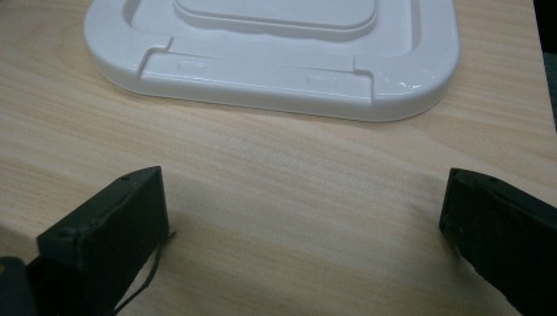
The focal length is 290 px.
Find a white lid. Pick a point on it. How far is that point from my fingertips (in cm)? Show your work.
Where the fingertips would meet: pixel (300, 174), depth ≈ 11.2 cm
White lid: pixel (352, 59), depth ≈ 12.0 cm
Forward = object depth - fingertip depth = 12.0 - 11.2 = 0.8 cm
Right of the fingertips ≈ 2.3 cm
Down from the fingertips ≈ -4.8 cm
Total distance = sqrt(forward^2 + right^2 + down^2) = sqrt(0.8^2 + 2.3^2 + (-4.8)^2) = 5.4 cm
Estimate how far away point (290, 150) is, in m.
0.111
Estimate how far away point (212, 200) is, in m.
0.102
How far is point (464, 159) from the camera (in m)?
0.110
